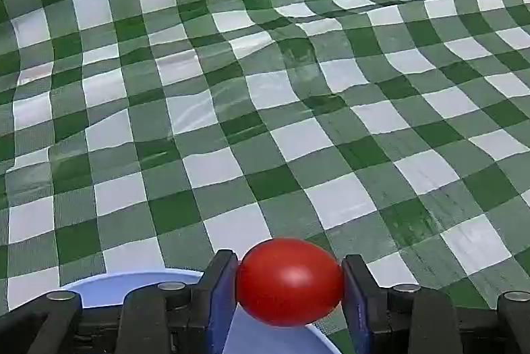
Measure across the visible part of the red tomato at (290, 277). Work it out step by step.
Physical size ≈ 2.4 cm
Opposite edges: (290, 238), (290, 326)
Apparent size = 326 - 238 = 88 px
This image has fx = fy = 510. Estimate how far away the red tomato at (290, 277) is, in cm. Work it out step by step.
Distance from the camera = focal length × physical size / apparent size = 510 × 2.4 / 88 = 13.9 cm
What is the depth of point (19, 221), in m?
0.283
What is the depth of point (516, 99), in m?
0.359
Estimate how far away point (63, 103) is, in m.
0.361
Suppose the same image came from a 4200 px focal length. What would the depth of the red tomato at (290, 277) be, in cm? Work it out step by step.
Distance from the camera = focal length × physical size / apparent size = 4200 × 2.4 / 88 = 114.5 cm
